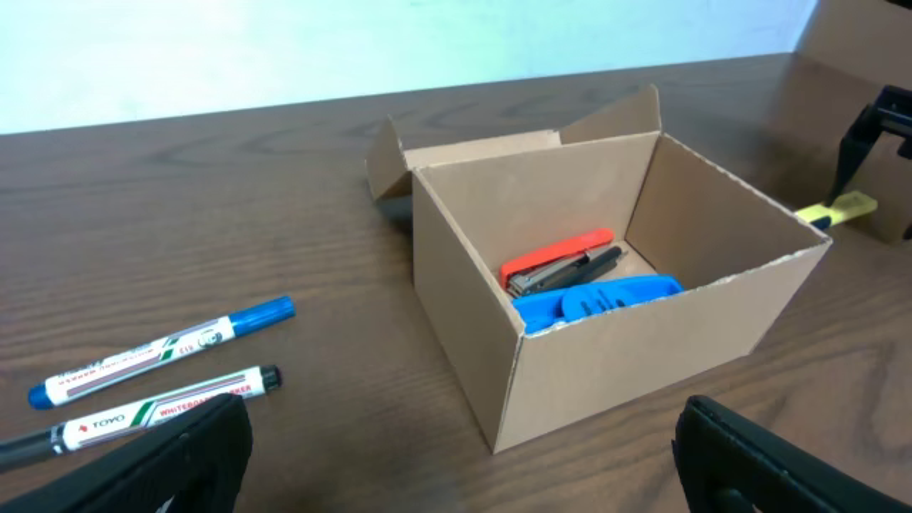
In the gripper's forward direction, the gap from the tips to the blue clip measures eighteen centimetres.
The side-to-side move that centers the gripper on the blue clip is eight centimetres to the right.
